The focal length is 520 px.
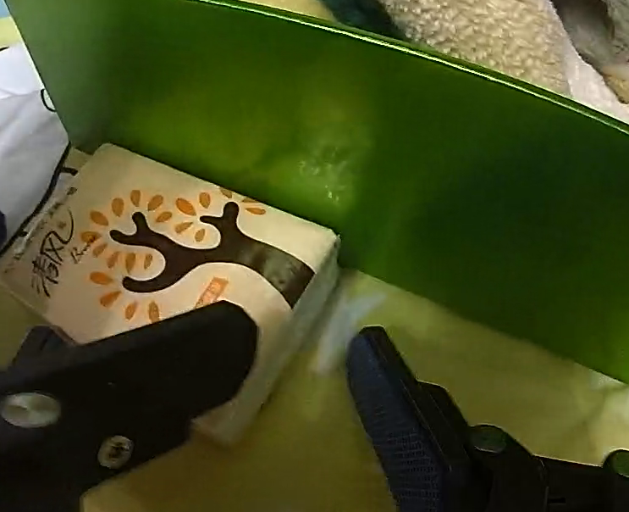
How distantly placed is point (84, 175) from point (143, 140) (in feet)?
0.061

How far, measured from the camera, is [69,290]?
11.1cm

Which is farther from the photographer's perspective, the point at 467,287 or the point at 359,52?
the point at 467,287

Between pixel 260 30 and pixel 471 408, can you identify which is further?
pixel 471 408

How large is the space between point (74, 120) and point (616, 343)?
0.521 ft

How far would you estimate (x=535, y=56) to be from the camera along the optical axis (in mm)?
79

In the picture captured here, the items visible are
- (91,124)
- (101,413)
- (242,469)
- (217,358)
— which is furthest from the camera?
(91,124)

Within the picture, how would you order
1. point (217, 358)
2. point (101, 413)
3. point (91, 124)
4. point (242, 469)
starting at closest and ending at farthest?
point (101, 413) → point (217, 358) → point (242, 469) → point (91, 124)

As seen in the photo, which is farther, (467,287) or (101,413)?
(467,287)

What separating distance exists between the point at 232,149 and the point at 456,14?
5.9cm

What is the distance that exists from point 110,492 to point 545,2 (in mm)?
135

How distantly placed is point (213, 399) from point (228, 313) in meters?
0.016

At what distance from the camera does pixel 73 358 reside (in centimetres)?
6.3

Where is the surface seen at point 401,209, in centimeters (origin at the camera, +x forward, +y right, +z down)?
(10.5, 1.8, -0.9)

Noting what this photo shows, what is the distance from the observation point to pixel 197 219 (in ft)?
0.388

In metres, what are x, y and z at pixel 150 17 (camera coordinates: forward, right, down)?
(0.090, -0.031, -0.046)

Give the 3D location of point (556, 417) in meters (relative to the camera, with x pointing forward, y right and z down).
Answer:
(0.117, 0.062, 0.041)

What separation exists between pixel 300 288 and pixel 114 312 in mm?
40

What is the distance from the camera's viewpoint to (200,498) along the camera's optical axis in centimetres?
10.8

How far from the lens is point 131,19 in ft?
0.303

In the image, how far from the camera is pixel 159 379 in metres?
0.074

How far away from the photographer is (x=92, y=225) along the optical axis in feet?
0.388

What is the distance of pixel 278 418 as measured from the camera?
0.118m
